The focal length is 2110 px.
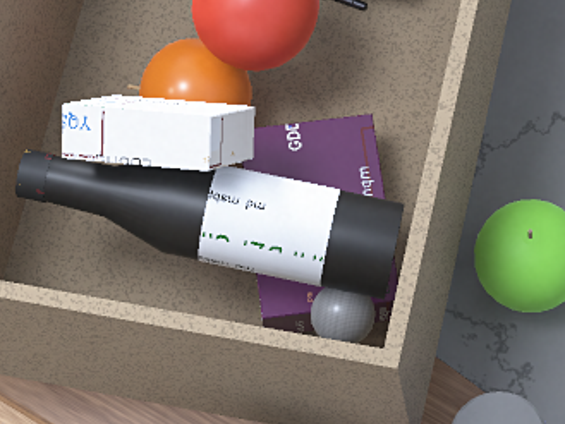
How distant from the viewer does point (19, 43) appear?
4.455ft

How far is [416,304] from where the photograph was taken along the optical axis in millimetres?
1208

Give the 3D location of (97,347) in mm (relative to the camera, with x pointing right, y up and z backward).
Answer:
(-111, -81, -1269)

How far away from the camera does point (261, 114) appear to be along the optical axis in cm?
142.6

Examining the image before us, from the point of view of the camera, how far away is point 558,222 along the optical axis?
1310mm

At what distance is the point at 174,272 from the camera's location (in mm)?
1390

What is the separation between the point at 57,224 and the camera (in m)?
1.41

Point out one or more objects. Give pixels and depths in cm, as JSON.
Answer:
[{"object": "ball", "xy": [342, 314], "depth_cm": 128.6}]

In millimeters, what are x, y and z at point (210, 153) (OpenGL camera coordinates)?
(-41, 34, -1224)

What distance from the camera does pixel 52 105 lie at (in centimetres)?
144.4

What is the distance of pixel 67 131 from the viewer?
4.103 feet
